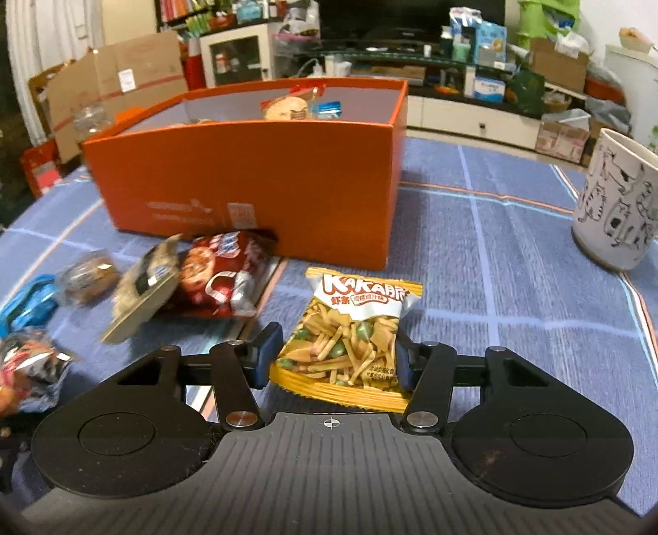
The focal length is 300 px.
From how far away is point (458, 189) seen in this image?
0.292m

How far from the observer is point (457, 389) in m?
0.136

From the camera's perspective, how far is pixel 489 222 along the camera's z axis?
24.9 centimetres

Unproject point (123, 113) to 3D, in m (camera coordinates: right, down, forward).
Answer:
(-0.993, -0.671, 1.062)

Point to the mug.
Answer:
(616, 205)

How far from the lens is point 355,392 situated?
0.339 feet

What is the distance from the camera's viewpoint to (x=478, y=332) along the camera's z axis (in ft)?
0.542

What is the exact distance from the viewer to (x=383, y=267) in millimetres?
204

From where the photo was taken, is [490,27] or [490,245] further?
[490,27]

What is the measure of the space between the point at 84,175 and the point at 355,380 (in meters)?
0.627

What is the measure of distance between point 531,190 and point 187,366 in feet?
1.183

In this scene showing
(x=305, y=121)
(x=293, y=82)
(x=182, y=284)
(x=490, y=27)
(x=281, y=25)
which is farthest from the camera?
(x=281, y=25)

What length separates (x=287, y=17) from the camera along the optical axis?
131.3 cm

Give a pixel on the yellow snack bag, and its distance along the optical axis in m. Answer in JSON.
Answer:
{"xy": [350, 342], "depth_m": 0.115}

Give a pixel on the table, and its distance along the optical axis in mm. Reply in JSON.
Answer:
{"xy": [513, 263], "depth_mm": 208}

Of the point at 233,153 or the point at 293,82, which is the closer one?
the point at 233,153

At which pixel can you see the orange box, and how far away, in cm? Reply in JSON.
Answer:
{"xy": [255, 181], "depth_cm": 18.0}

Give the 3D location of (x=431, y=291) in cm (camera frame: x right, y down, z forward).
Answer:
(6.2, 2.2, 19.3)

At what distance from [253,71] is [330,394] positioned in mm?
1803

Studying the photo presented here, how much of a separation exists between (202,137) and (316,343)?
14.0 centimetres

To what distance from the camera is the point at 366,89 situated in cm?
27.1
